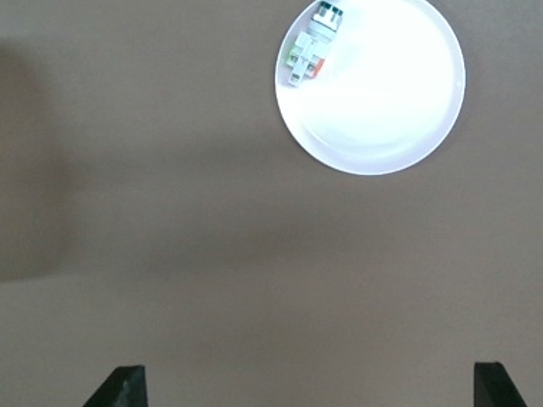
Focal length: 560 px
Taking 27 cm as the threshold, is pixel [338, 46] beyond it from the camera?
Yes.
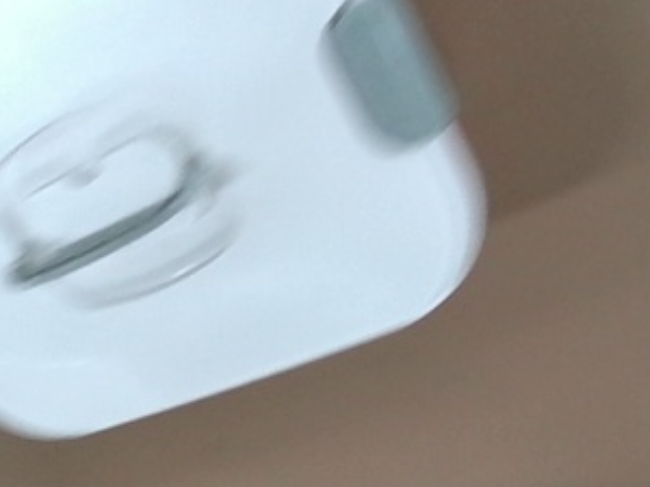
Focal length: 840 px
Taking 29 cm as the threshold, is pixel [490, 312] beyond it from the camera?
Yes.
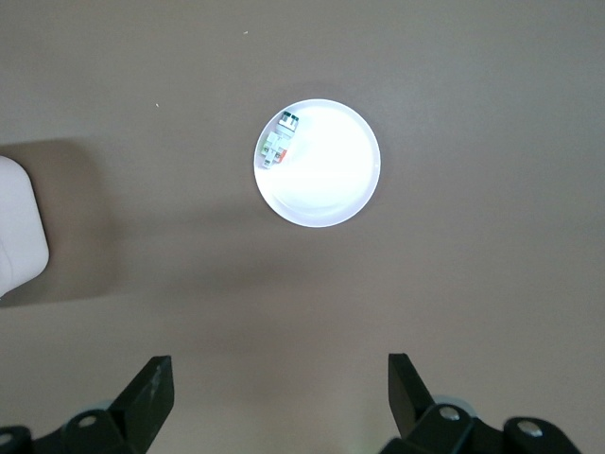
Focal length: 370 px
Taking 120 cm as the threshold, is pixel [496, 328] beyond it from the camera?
No.
